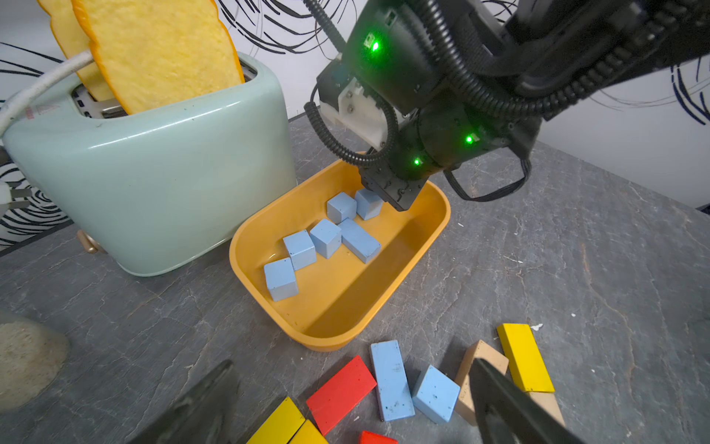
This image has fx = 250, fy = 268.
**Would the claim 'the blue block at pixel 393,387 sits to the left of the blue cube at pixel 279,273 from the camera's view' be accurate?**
no

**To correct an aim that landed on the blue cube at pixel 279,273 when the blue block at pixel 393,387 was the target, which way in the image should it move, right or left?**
right

